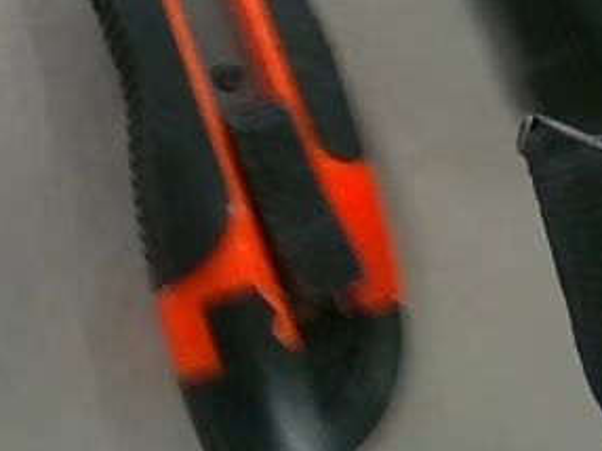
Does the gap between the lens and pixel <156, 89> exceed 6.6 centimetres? yes
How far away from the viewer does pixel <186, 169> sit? 13.0 centimetres
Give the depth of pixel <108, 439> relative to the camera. 12.9 centimetres
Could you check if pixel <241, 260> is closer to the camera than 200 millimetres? yes
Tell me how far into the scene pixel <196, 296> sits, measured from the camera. 13.0 centimetres
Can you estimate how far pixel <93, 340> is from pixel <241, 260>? 2.7 centimetres
